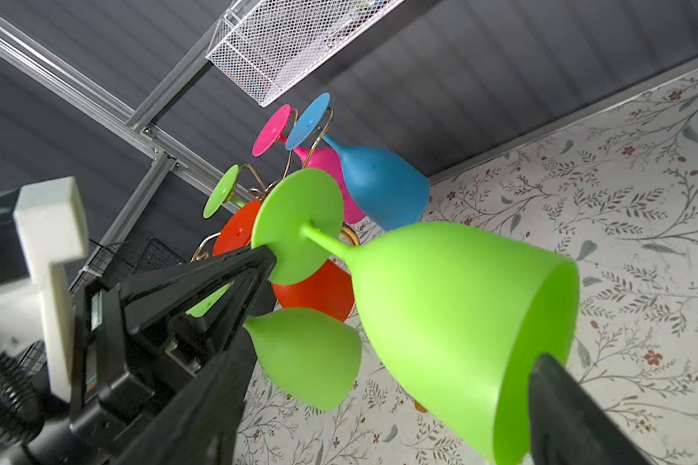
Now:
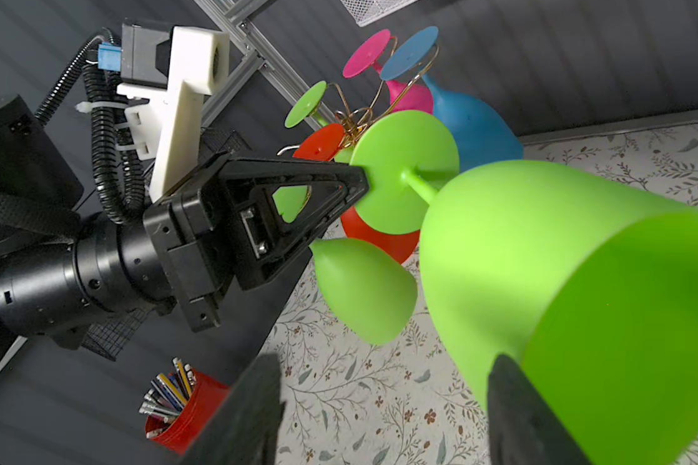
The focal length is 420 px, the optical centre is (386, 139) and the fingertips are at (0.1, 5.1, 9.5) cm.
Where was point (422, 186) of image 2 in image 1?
[324, 239]
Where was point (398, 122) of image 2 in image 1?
[289, 186]
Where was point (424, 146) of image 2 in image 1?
[315, 199]
